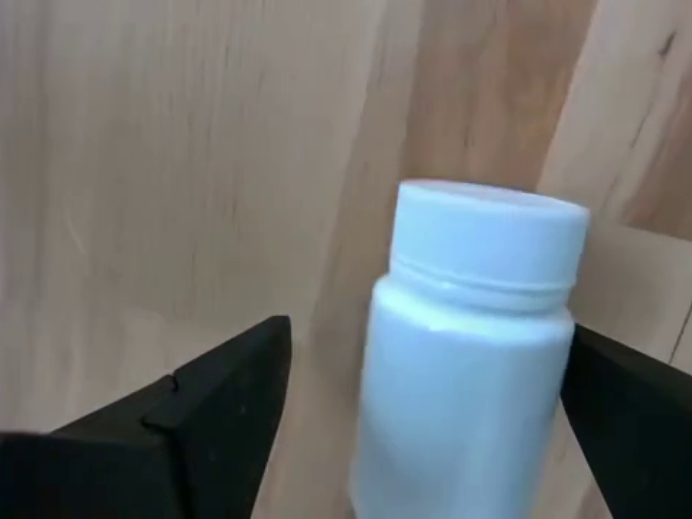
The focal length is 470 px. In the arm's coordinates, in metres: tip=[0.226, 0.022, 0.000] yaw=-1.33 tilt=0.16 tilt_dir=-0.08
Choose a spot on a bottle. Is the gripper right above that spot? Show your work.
Bottle: pixel (472, 325)
Spot straight below the gripper: (429, 344)
Gap right in the picture ≈ 0.003 m
Gap up in the picture ≈ 0.014 m
Picture right, in the arm's axes = (cos(yaw), sin(yaw)) = (cos(-1.33), sin(-1.33)) = (0.238, -0.971)
Picture up, in the arm's axes = (-sin(yaw), cos(yaw)) = (0.971, 0.238)
Move = gap right · picture right + gap up · picture up = 0.003 · (0.238, -0.971) + 0.014 · (0.971, 0.238) = (0.014, 0.000) m
New position = tip + move = (0.226, 0.022) + (0.014, 0.000) = (0.240, 0.022) m
Distance to move = √(0.014² + 0.000²) = 0.014 m
Lined up (within 0.02 m)? 0.014 < 0.02, so yes
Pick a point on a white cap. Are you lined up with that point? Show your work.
White cap: pixel (488, 237)
Spot straight below the gripper: (429, 344)
Gap right in the picture ≈ 0.006 m
Gap up in the picture ≈ 0.029 m
Picture right, in the arm's axes = (cos(yaw), sin(yaw)) = (cos(-1.33), sin(-1.33)) = (0.238, -0.971)
Picture up, in the arm's axes = (-sin(yaw), cos(yaw)) = (0.971, 0.238)
Move = gap right · picture right + gap up · picture up = 0.006 · (0.238, -0.971) + 0.029 · (0.971, 0.238) = (0.030, 0.001) m
New position = tip + move = (0.226, 0.022) + (0.030, 0.001) = (0.256, 0.023) m
Distance to move = √(0.030² + 0.001²) = 0.030 m
Lined up (within 0.02 m)? 0.030 ≥ 0.02, so no
